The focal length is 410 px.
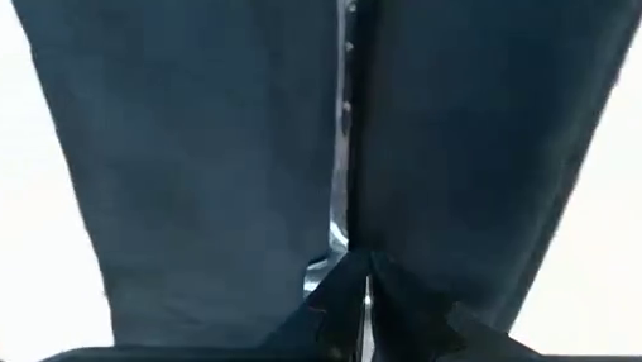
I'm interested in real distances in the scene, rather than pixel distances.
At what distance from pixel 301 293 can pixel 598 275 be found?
3.21 inches

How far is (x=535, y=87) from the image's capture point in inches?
3.18

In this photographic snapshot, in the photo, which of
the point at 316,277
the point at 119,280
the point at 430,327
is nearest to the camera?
the point at 430,327

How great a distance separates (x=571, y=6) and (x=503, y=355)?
6.0 cm

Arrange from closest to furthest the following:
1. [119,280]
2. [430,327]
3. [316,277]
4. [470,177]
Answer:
[430,327] < [470,177] < [316,277] < [119,280]

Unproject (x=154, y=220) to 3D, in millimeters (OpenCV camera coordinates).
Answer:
(-54, 13, 134)

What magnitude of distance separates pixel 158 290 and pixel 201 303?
0.060 ft

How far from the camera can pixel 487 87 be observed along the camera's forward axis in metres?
0.083

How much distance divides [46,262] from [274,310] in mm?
129

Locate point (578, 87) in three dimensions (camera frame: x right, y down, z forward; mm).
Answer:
(50, -18, 78)

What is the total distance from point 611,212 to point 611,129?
2.0 centimetres

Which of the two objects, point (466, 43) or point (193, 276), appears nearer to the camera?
point (466, 43)

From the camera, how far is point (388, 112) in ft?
0.297

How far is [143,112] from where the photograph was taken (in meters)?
0.113

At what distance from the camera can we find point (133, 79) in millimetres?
108

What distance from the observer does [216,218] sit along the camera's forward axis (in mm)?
124

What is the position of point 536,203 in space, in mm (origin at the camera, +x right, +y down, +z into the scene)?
(50, 5, 93)

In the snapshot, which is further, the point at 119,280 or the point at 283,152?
the point at 119,280

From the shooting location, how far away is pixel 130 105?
0.371 ft

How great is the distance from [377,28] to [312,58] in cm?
1.6

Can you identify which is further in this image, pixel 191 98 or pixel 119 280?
pixel 119 280

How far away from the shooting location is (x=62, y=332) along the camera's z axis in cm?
23.3

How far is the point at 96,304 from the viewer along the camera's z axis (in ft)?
0.657
